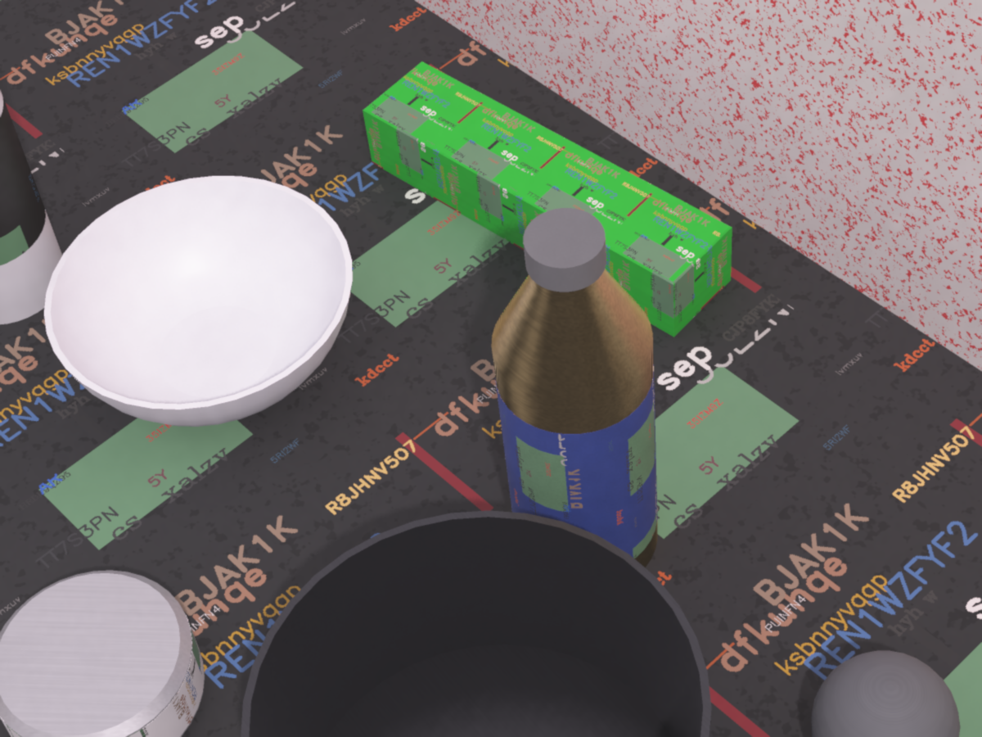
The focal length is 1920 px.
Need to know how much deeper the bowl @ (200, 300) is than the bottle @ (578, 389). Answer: 22.6 cm.
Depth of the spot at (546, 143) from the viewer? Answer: 95.0 cm.
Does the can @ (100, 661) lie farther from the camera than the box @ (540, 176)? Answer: No.
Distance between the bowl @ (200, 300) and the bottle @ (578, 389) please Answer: 29.0 cm.
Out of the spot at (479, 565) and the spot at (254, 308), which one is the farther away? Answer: The spot at (254, 308).
